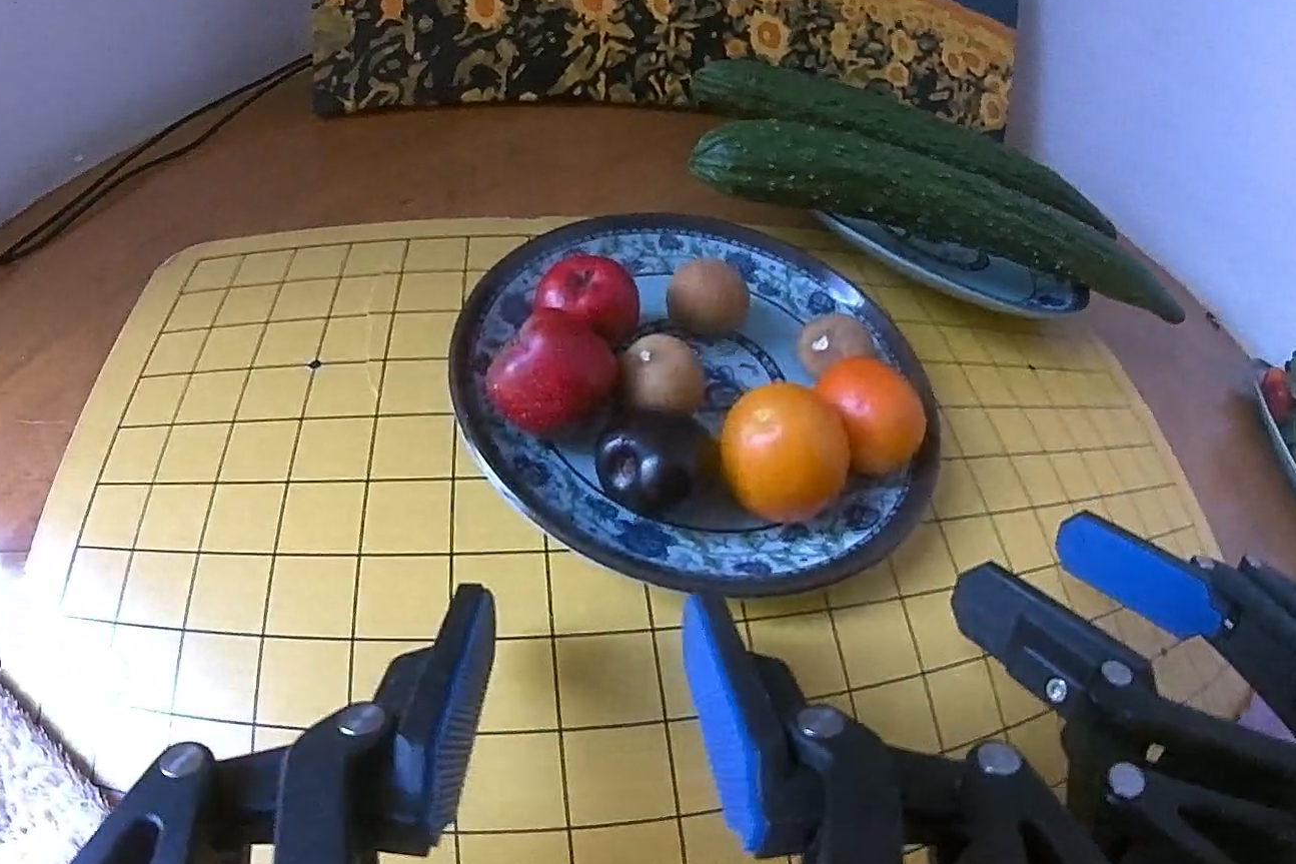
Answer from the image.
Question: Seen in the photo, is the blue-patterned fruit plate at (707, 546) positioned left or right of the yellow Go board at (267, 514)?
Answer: right

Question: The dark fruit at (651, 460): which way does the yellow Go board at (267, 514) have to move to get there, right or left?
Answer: right

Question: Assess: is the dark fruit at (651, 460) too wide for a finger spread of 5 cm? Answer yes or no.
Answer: no

